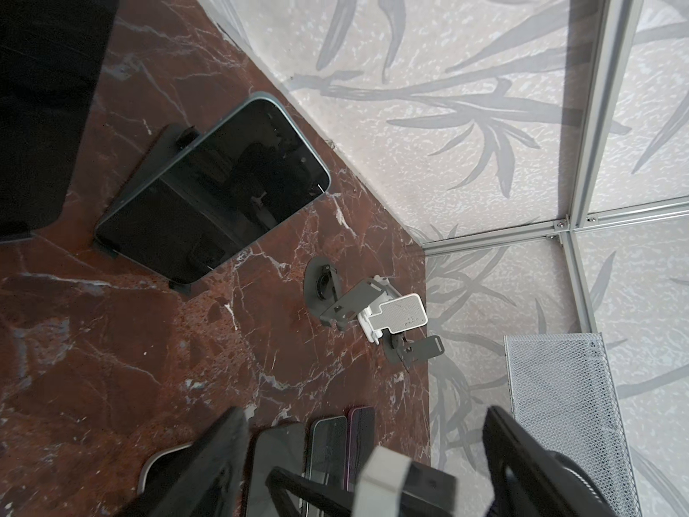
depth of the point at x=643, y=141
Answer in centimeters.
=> about 46.5 cm
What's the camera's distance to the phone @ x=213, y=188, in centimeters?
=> about 18.9 cm
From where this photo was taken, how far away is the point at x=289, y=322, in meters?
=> about 0.358 m
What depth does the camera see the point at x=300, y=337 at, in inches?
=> about 14.6 in
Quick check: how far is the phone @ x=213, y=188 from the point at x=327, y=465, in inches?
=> about 13.4 in
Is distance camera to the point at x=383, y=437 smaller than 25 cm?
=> no
